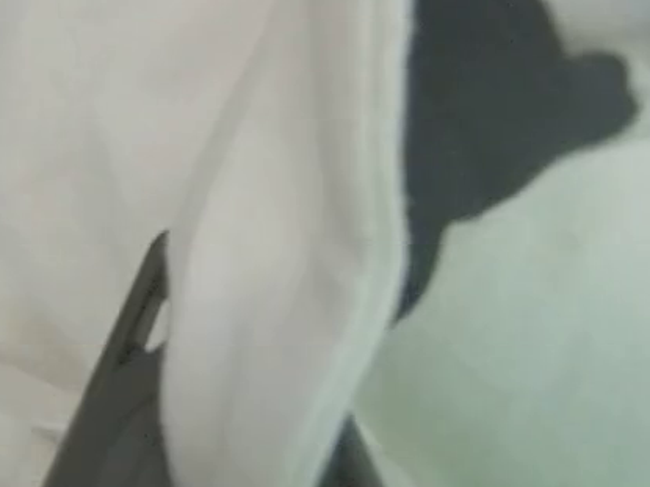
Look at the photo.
How much distance separates the camera from the point at (567, 306) in mm? Digits only. 152
What's the camera depth reading for the white garment at (119, 90) in mm? Digits only. 158
Quick sanity check: the point at (65, 317) more than 200mm out from the camera? (yes/no) no
Find the distance between the point at (453, 332) and the camera. Measure in mm. Digits only. 152
Determine whether the point at (570, 467) is located at a distance greater than 380mm from the camera. (yes/no) no
